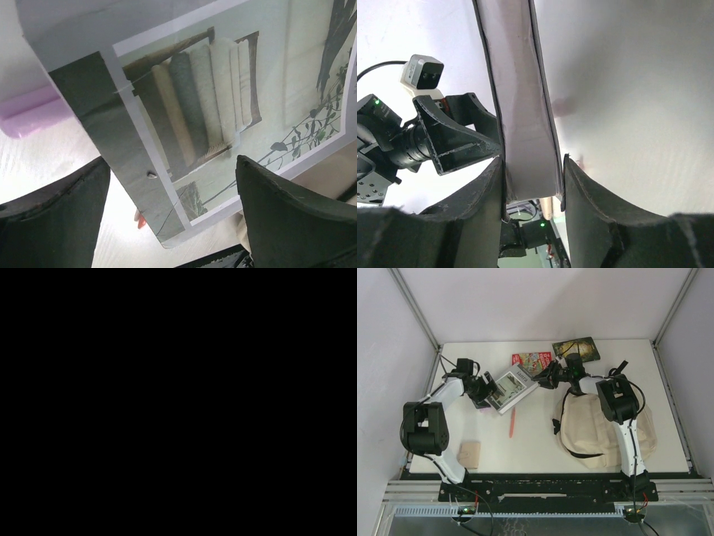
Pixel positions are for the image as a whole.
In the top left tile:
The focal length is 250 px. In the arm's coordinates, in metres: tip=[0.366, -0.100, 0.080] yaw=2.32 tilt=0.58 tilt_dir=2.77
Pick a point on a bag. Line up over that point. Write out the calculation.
Bag: at (356, 164)
Going straight down, the gripper lands at: (172, 160)
Error right in the picture ≈ 0.258 m
Error up in the picture ≈ -0.118 m
Picture right, in the arm's axes = (cos(yaw), sin(yaw)) = (cos(2.32), sin(2.32)) = (-0.681, 0.732)
Picture up, in the arm's axes = (-sin(yaw), cos(yaw)) = (-0.732, -0.681)
Move = error right × picture right + error up × picture up = 0.258 × (-0.681, 0.732) + (-0.118) × (-0.732, -0.681) = (-0.089, 0.269) m
New position = tip + move = (0.366, -0.100) + (-0.089, 0.269) = (0.277, 0.169) m
Length of the move = √((-0.089)² + 0.269²) = 0.283 m
Lined up to begin with (within 0.02 m)? 0.283 ≥ 0.02, so no
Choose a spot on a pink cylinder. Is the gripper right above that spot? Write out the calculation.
Pink cylinder: at (30, 112)
Going straight down, the gripper lands at: (172, 160)
Error right in the picture ≈ -0.064 m
Error up in the picture ≈ 0.028 m
Picture right, in the arm's axes = (cos(yaw), sin(yaw)) = (cos(2.32), sin(2.32)) = (-0.681, 0.732)
Picture up, in the arm's axes = (-sin(yaw), cos(yaw)) = (-0.732, -0.681)
Move = error right × picture right + error up × picture up = -0.064 × (-0.681, 0.732) + 0.028 × (-0.732, -0.681) = (0.023, -0.066) m
New position = tip + move = (0.366, -0.100) + (0.023, -0.066) = (0.389, -0.166) m
Length of the move = √(0.023² + (-0.066)²) = 0.070 m
Lined up (within 0.02 m)? 0.070 ≥ 0.02, so no
